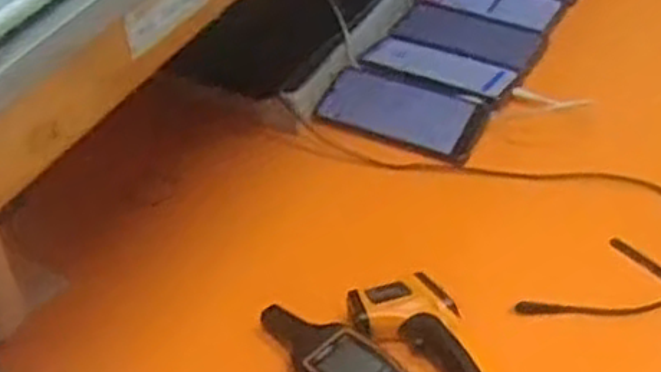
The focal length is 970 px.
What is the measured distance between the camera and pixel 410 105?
103.6cm

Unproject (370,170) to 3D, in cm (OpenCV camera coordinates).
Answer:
(4.0, -1.6, 97.9)

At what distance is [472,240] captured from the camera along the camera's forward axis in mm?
976

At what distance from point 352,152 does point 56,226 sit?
0.30m

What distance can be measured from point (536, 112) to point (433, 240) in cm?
18.7

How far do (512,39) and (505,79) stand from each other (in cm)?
9.7

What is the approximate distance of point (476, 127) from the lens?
1002 mm

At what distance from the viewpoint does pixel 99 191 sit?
2.870 ft

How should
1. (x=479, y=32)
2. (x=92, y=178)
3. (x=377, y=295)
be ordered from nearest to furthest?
(x=377, y=295) → (x=92, y=178) → (x=479, y=32)

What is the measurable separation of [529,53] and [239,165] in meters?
0.38

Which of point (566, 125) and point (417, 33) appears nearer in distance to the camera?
point (566, 125)

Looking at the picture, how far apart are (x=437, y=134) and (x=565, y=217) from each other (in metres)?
0.16

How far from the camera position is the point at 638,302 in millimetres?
867

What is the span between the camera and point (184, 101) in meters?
0.95

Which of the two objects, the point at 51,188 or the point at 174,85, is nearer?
the point at 51,188

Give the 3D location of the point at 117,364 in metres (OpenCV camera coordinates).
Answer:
(-0.186, 0.156, 0.851)

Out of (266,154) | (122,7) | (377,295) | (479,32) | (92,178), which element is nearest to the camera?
(122,7)

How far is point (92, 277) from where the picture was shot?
85.7 centimetres

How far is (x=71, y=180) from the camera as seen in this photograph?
861 millimetres

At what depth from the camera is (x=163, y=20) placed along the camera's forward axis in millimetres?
566

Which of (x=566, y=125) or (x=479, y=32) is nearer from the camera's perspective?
(x=566, y=125)

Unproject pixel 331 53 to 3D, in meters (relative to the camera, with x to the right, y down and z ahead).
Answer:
(0.001, -0.145, 1.064)

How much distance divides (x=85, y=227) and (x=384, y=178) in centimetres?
29.7
